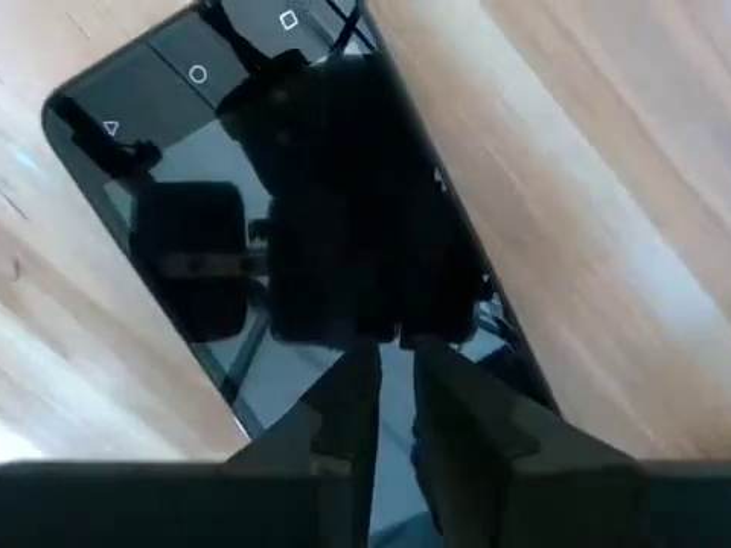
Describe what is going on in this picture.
A phone with a dark, glossy screen lies at an angle on a light wooden surface. Its screen reflects dark shapes from above, and a triangle, a circle and a square show near one end. The two dark fingers of a gripper reach in from the bottom of the view.
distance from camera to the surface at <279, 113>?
107 millimeters.
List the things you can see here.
A phone, a wooden surface and the dark gripper fingers are in view.
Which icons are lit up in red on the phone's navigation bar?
None are red; the icons are white.
